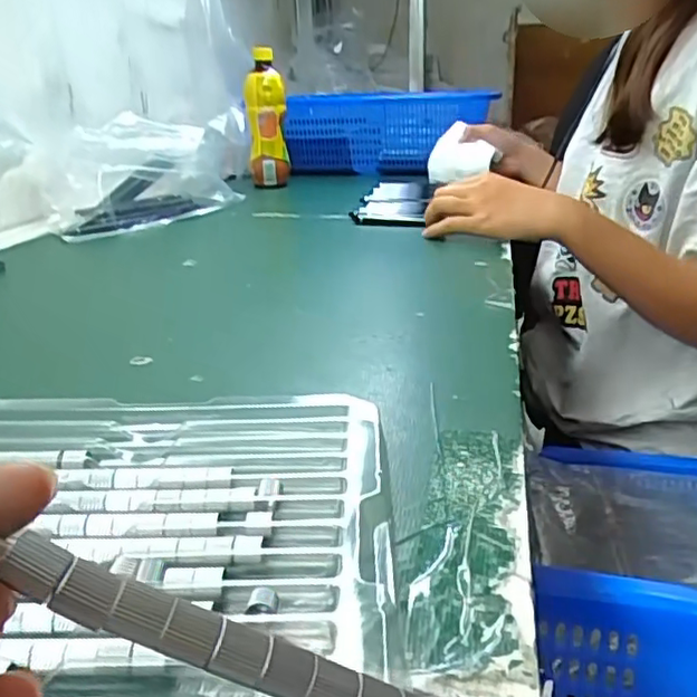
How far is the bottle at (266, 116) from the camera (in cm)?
106.7
